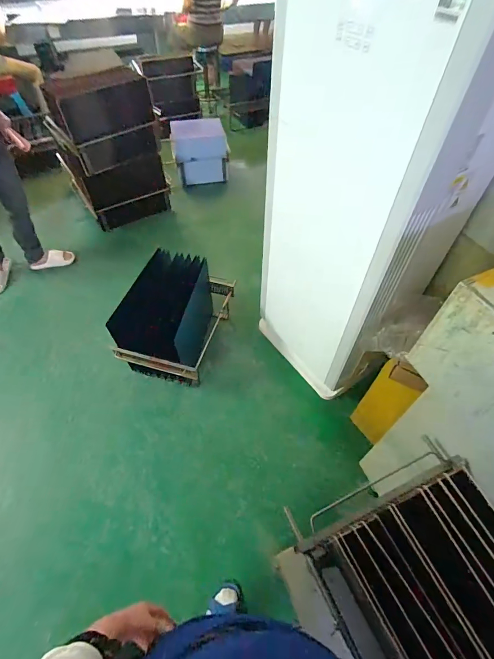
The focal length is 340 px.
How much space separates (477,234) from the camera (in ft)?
5.363

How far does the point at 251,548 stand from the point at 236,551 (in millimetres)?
58

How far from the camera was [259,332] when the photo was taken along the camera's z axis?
6.312 ft

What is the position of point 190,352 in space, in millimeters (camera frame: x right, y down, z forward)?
(-259, 107, 1539)

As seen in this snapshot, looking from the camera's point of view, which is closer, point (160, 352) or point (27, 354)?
point (160, 352)

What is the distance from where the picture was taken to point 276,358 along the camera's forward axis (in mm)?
1813

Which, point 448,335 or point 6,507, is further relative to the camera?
point 6,507

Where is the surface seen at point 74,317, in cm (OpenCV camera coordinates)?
(-129.2, -9.1, 252.9)

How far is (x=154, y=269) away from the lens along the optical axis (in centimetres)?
161.7

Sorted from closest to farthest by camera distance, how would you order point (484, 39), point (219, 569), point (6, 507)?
point (484, 39)
point (219, 569)
point (6, 507)

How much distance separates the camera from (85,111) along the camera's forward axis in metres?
2.173

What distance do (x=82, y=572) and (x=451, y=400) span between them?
1.440m

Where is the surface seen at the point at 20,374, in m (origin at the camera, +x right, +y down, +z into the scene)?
(-1.192, 0.236, 1.775)

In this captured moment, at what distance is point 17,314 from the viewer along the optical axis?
2152mm

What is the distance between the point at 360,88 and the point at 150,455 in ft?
4.980

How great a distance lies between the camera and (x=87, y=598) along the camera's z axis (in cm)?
123.9

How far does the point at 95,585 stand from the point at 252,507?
644 millimetres

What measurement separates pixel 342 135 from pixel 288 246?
1.619 feet

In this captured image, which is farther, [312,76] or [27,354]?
[27,354]

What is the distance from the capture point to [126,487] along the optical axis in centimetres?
144.1

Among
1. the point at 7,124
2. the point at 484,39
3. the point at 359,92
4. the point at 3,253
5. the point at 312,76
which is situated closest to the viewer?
the point at 484,39

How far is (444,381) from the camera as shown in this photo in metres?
0.764

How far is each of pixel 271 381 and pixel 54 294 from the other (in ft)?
5.650
